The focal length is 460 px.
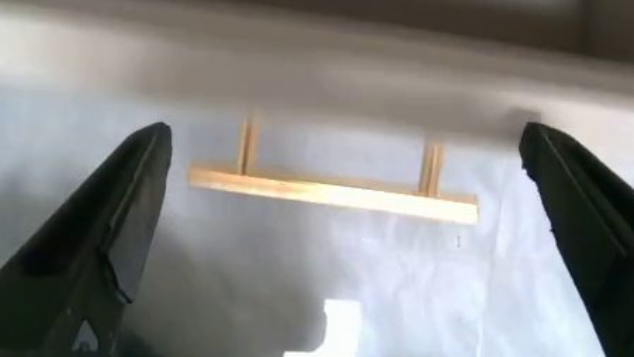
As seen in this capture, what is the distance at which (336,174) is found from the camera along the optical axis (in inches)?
25.59

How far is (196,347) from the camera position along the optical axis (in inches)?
26.61

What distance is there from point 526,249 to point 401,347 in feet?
0.742

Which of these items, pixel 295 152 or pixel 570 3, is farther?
pixel 295 152

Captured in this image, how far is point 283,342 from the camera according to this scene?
2.214 ft

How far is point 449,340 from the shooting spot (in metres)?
0.659

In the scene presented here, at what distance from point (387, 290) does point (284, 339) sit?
0.538 ft

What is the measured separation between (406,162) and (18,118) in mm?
545

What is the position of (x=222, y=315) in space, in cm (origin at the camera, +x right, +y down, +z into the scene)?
(-13.5, 19.5, 66.8)

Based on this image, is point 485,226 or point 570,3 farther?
point 485,226

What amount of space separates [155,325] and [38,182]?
0.852ft

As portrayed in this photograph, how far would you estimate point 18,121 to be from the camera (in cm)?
62.9

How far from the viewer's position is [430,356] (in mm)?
659

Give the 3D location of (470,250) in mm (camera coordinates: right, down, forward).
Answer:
(217, 102, 659)

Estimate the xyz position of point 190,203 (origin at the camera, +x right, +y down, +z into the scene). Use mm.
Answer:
(-176, 33, 641)

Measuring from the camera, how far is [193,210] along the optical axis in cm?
64.2

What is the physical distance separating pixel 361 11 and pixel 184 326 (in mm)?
540

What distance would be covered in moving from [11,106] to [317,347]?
1.790 feet

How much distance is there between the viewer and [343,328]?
65.5 cm

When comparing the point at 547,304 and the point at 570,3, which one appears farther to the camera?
the point at 547,304

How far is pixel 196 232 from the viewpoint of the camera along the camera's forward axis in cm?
64.4
